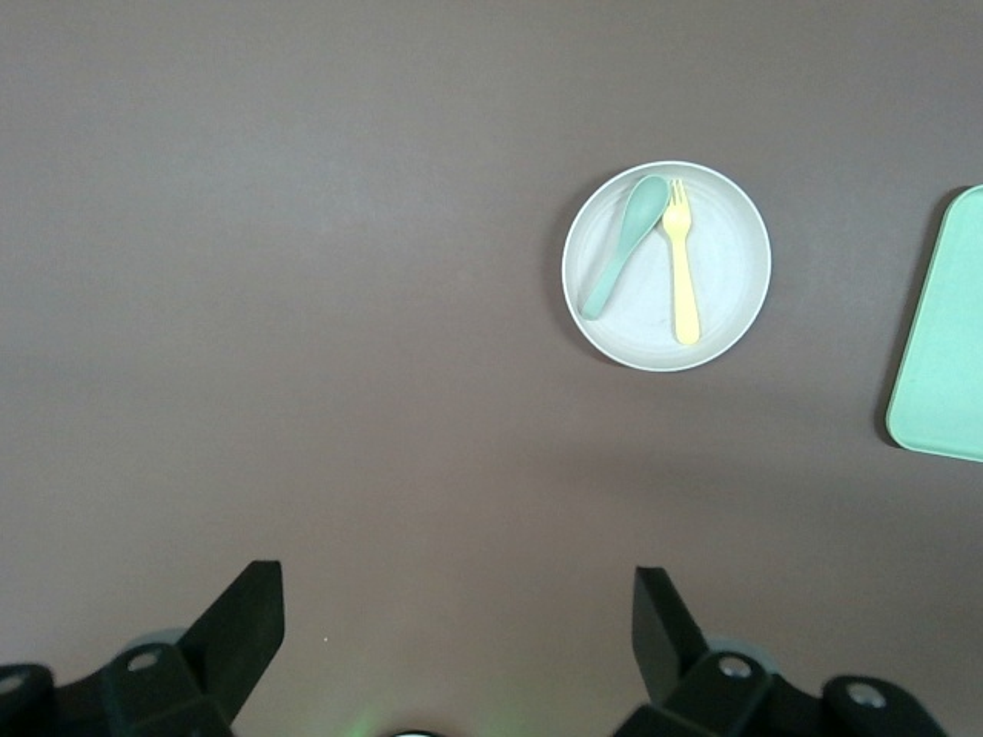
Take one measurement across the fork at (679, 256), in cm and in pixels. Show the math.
Actual size ≈ 15.7 cm
Edge pixels: (674, 180), (686, 342)
Apparent size = √((686 − 674)² + (342 − 180)²) = 162 px
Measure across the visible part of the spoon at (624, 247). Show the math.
Actual size ≈ 14.9 cm
Edge pixels: (588, 319), (660, 177)
Apparent size = √((660 − 588)² + (319 − 177)²) = 159 px
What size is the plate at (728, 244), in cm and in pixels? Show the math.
Actual size ≈ 19.9 cm
Edge pixels: (666, 161), (666, 370)
Apparent size = 370 − 161 = 209 px
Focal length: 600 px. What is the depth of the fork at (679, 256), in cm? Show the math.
Distance = focal length × actual size ÷ apparent size = 600 × 15.7 ÷ 162 = 58.1 cm
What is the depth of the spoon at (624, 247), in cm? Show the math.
Distance = focal length × actual size ÷ apparent size = 600 × 14.9 ÷ 159 = 56.2 cm
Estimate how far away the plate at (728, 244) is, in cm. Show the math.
Distance = focal length × actual size ÷ apparent size = 600 × 19.9 ÷ 209 = 57.1 cm
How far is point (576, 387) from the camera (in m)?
0.61
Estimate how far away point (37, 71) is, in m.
0.57
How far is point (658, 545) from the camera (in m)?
0.64
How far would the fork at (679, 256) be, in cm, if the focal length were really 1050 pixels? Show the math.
Distance = focal length × actual size ÷ apparent size = 1050 × 15.7 ÷ 162 = 101.8 cm
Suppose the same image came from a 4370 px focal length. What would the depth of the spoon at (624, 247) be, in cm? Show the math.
Distance = focal length × actual size ÷ apparent size = 4370 × 14.9 ÷ 159 = 409.5 cm
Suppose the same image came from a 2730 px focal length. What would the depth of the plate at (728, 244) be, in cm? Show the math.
Distance = focal length × actual size ÷ apparent size = 2730 × 19.9 ÷ 209 = 259.9 cm
